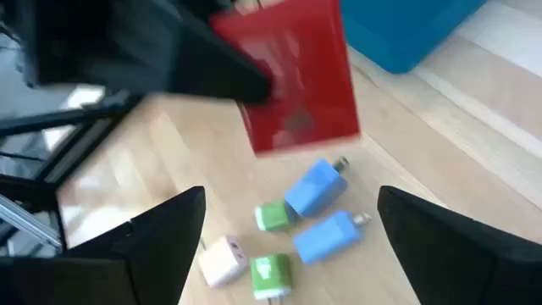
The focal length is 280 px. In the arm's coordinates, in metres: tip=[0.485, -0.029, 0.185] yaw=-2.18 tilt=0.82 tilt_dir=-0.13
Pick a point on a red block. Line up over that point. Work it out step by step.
Red block: pixel (293, 80)
Going straight down, the gripper lands at: (368, 229)
Offset right in the picture ≈ 0.009 m (as if seen from straight overhead; perspective puts the point's pixel left of the landing spot)
Offset up in the picture ≈ 0.037 m
Picture right, in the arm's axes = (cos(yaw), sin(yaw)) = (cos(-2.18), sin(-2.18)) = (-0.572, -0.820)
Picture up, in the arm's axes = (-sin(yaw), cos(yaw)) = (0.820, -0.572)
Move = offset right × picture right + offset up × picture up = 0.009 × (-0.572, -0.820) + 0.037 × (0.820, -0.572) = (0.025, -0.029) m
Goal = tip + move = (0.485, -0.029) + (0.025, -0.029) = (0.510, -0.058) m
Distance to move = √(0.025² + (-0.029)²) = 0.038 m
Already lined up (within 0.02 m)? 0.038 ≥ 0.02, so no
